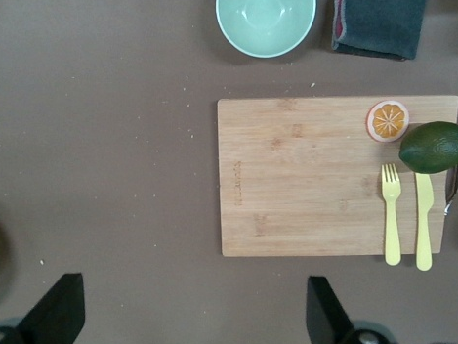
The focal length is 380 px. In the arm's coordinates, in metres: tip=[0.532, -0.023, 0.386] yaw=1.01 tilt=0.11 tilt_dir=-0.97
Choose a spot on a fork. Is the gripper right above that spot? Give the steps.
Fork: at (392, 189)
Where the gripper would land: (225, 133)
Offset right in the image ~ 0.235 m
Offset up in the image ~ -0.079 m
Image right, in the arm's axes = (cos(yaw), sin(yaw)) = (cos(1.01), sin(1.01)) = (0.532, 0.847)
Image up, in the arm's axes = (-sin(yaw), cos(yaw)) = (-0.847, 0.532)
Move = offset right * image right + offset up * image up = 0.235 * (0.532, 0.847) + (-0.079) * (-0.847, 0.532) = (0.192, 0.157) m
New position = tip + move = (0.532, -0.023) + (0.192, 0.157) = (0.724, 0.134) m
Length of the move = sqrt(0.192**2 + 0.157**2) = 0.248 m
Lined up (within 0.02 m)? 0.248 >= 0.02, so no
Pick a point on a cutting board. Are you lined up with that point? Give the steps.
Cutting board: at (301, 160)
Where the gripper would land: (225, 133)
Offset right in the image ~ 0.108 m
Offset up in the image ~ -0.040 m
Image right, in the arm's axes = (cos(yaw), sin(yaw)) = (cos(1.01), sin(1.01)) = (0.532, 0.847)
Image up, in the arm's axes = (-sin(yaw), cos(yaw)) = (-0.847, 0.532)
Move = offset right * image right + offset up * image up = 0.108 * (0.532, 0.847) + (-0.040) * (-0.847, 0.532) = (0.091, 0.070) m
New position = tip + move = (0.532, -0.023) + (0.091, 0.070) = (0.623, 0.047) m
Length of the move = sqrt(0.091**2 + 0.070**2) = 0.115 m
Lined up (within 0.02 m)? 0.115 >= 0.02, so no
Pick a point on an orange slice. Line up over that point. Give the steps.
Orange slice: at (388, 118)
Where the gripper would land: (225, 133)
Offset right in the image ~ 0.222 m
Offset up in the image ~ 0.020 m
Image right, in the arm's axes = (cos(yaw), sin(yaw)) = (cos(1.01), sin(1.01)) = (0.532, 0.847)
Image up, in the arm's axes = (-sin(yaw), cos(yaw)) = (-0.847, 0.532)
Move = offset right * image right + offset up * image up = 0.222 * (0.532, 0.847) + 0.020 * (-0.847, 0.532) = (0.101, 0.199) m
New position = tip + move = (0.532, -0.023) + (0.101, 0.199) = (0.633, 0.176) m
Length of the move = sqrt(0.101**2 + 0.199**2) = 0.223 m
Lined up before the move (within 0.02 m)? 0.223 >= 0.02, so no
